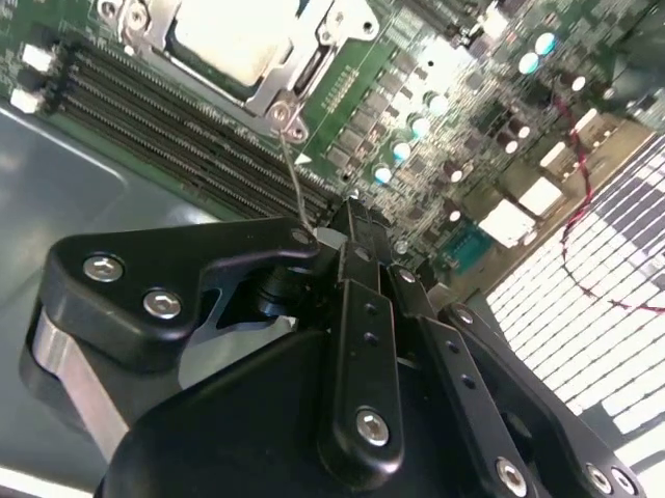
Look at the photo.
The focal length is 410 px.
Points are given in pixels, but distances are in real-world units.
| d(point column 663, row 296, point column 344, row 367) | 122 millimetres |
| d(point column 45, row 196, point column 351, row 171) | 149 millimetres |
| d(point column 135, row 193, point column 592, row 263) | 205 millimetres |
| sensor-to-point column 45, row 196 distance | 196 millimetres |
| point column 592, row 263 z distance from camera | 161 millimetres |
